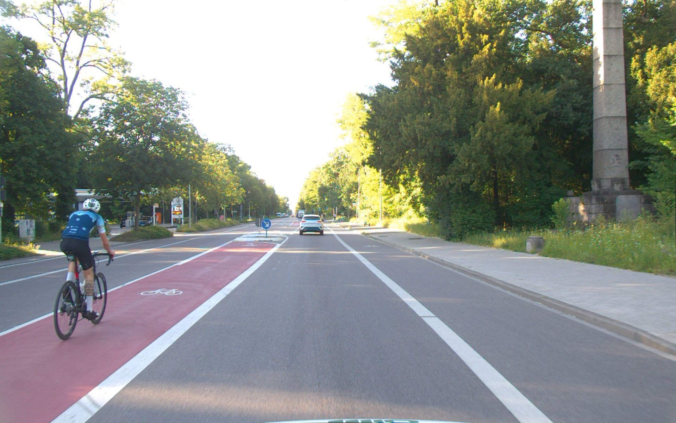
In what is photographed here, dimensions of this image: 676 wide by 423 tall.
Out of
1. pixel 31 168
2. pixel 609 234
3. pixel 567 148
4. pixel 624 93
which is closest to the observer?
pixel 609 234

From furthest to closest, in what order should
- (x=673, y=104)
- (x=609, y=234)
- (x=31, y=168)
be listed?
(x=31, y=168) → (x=673, y=104) → (x=609, y=234)

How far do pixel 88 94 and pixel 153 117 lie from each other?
11.6 metres

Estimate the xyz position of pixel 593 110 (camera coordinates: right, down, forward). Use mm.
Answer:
(11515, -4312, 26252)

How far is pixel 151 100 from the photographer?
42.7m

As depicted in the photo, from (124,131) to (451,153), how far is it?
2397cm

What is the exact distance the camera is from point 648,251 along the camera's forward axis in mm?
14058

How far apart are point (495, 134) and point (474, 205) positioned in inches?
206

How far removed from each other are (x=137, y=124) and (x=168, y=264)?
77.2 feet

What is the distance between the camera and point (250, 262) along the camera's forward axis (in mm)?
17918

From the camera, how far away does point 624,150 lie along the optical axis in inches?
986

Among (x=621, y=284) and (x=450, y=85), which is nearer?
(x=621, y=284)

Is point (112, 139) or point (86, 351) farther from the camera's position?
point (112, 139)

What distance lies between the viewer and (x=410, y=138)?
2548 centimetres

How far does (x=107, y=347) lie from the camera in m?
6.40

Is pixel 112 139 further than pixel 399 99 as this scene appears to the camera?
Yes

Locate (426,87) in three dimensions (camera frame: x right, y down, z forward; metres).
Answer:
(3.85, -5.33, 26.37)

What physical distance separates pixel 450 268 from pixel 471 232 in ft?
37.7

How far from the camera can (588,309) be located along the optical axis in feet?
28.6

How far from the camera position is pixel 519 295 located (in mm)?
10830

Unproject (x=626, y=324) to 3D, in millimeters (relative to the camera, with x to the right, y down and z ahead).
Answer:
(3779, 1480, 7581)

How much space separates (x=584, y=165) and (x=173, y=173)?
89.7 feet

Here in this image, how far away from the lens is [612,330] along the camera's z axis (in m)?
7.64
